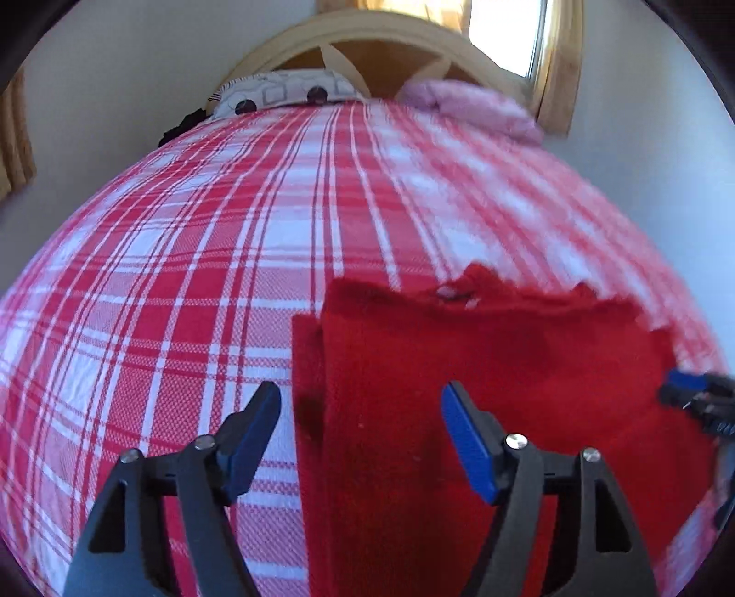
[request] Give an estimate of the distance between the spot at 457,178 and the spot at 572,266. Answer in cm.
[reply] 22.8 cm
[request] What's the length of the vector from the spot at 150,438 to the spot at 480,403, in cm?
[reply] 18.7 cm
[request] Relative to the camera, is the spot at 288,494 farther off than the spot at 225,371? True or false?
[reply] False
